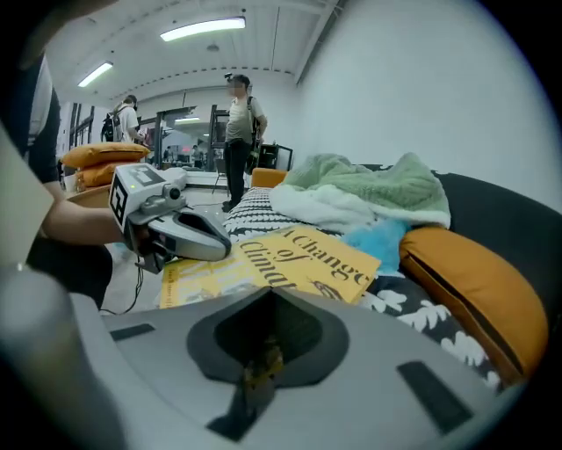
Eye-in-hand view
Which lies at the greater depth: the person at (234, 132) or the spot at pixel (204, 253)? Reply in plain English. I'd go with the person at (234, 132).
Which object has the greater depth, the spot at pixel (190, 234) or the spot at pixel (209, 116)? Reply in plain English. The spot at pixel (209, 116), it's more distant.
Range to the spot at pixel (169, 126)? Round it. Reply in plain English. 2.6 m from the camera.
Compute the depth of the spot at pixel (231, 204) in camera coordinates. Round it. Reply in plain English. 1.6 m from the camera.
please estimate depth for the spot at pixel (209, 156)
Round it. Reply in plain English. That's 2.9 m.
So how far away from us is the spot at pixel (187, 139) in this picture? Round it. Reply in plain English. Roughly 2.8 m.
